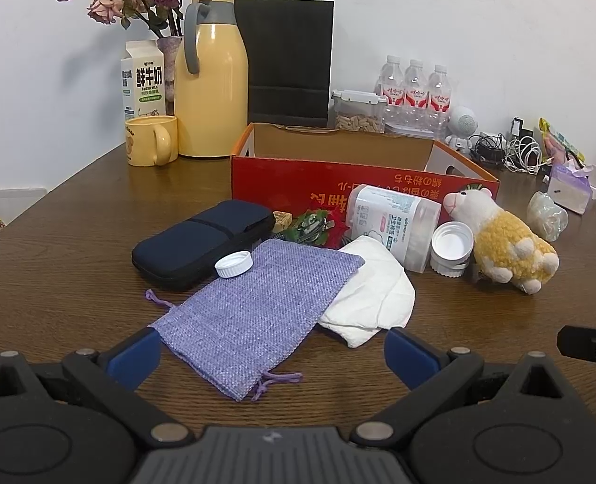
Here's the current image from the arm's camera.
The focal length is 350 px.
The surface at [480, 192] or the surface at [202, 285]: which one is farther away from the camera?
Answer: the surface at [480, 192]
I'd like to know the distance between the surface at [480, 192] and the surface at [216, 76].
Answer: 45.5 centimetres
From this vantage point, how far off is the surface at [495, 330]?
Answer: 24.9 centimetres
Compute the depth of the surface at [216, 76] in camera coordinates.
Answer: 54.2 centimetres
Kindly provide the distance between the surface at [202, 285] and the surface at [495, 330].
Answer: 24.4 centimetres
